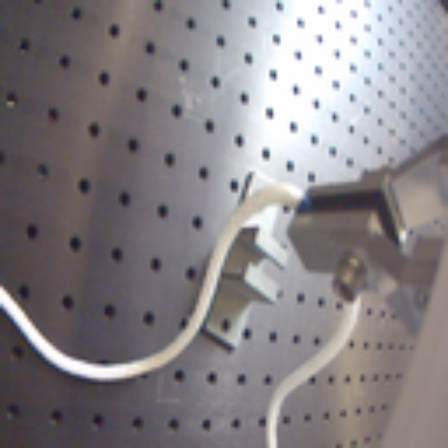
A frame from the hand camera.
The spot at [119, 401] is 0.00 metres above the tabletop.
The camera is 0.20 metres above the tabletop.
